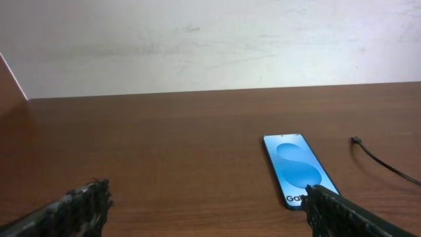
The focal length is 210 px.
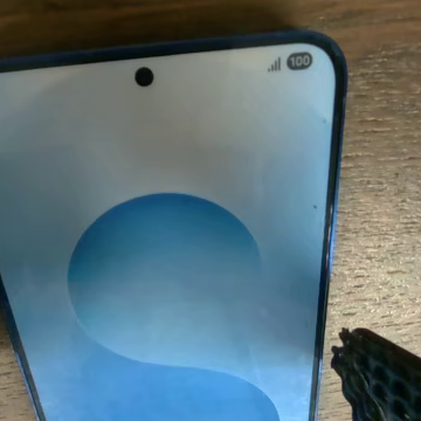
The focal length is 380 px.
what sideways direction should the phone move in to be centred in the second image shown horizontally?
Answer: right
